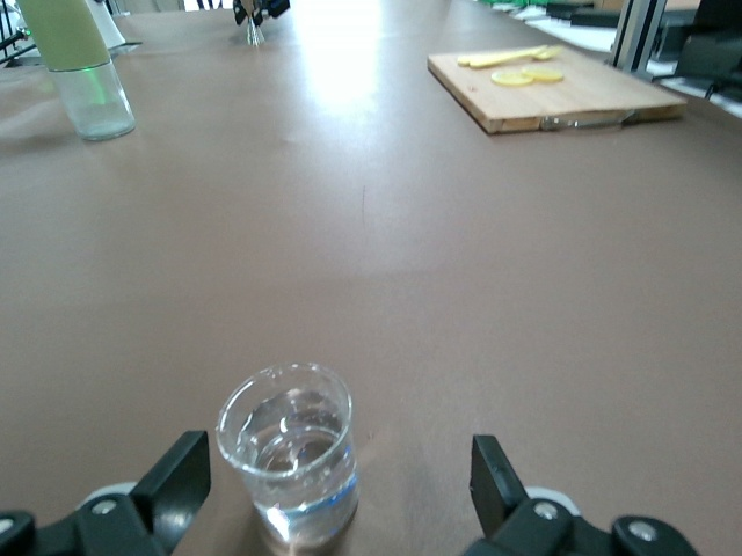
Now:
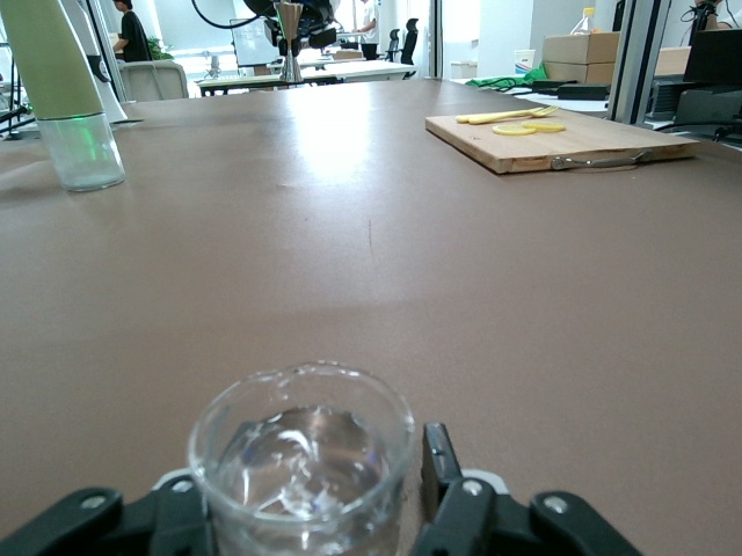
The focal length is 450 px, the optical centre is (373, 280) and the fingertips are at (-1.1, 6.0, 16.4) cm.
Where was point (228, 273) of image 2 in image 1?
[239, 241]
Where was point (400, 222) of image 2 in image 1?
[392, 189]
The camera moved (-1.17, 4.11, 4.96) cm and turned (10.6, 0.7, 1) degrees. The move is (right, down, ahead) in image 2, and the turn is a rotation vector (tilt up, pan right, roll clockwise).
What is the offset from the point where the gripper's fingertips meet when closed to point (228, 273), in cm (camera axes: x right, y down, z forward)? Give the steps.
Same point in image 1: (239, 241)
Lens distortion: small
Corrected for the turn = (239, 241) rotated by (-10.6, -0.7, -1) degrees = (233, 327)
Shift in y = 327 - 273 = 54 px
Pixels from centre = 327 - 280 = 47 px
Depth = (focal length · move down - pixels from centre · move ahead) / shift = (450 · 4.11 - 47 · 4.96) / 54 = (1849.5 - 233.12) / 54 = 1616.38 / 54 = 29.9 cm
Right of the camera = (x - centre x) · depth / focal length = (228 - 373) · 29.9 / 450 = -9.6 cm
Down from the camera = (y - centre y) · depth / focal length = (273 - 280) · 29.9 / 450 = -0.5 cm
From the fingertips = (right, down, depth) - fingertips = (-9.6, -0.5, 29.9) - (-1.1, 6.0, 16.4) = (-8.5, -6.5, 13.5) cm
Between the fingers? no
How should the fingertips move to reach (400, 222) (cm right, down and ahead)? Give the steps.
Same point in image 1: (392, 189)
Lens distortion: small
Corrected for the turn = (392, 189) rotated by (-10.6, -0.7, -1) degrees = (385, 273)
Shift in y = 273 - 222 = 51 px
Pixels from centre = 273 - 280 = -7 px
Depth = (focal length · move down - pixels from centre · move ahead) / shift = (450 · 4.11 - (-7) · 4.96) / 51 = (1849.5 - (-34.72)) / 51 = 1884.22 / 51 = 36.9 cm
Right of the camera = (x - centre x) · depth / focal length = (400 - 373) · 36.9 / 450 = 2.2 cm
Down from the camera = (y - centre y) · depth / focal length = (222 - 280) · 36.9 / 450 = -4.8 cm
From the fingertips = (right, down, depth) - fingertips = (2.2, -4.8, 36.9) - (-1.1, 6.0, 16.4) = (3.3, -10.8, 20.5) cm
Between the fingers? no
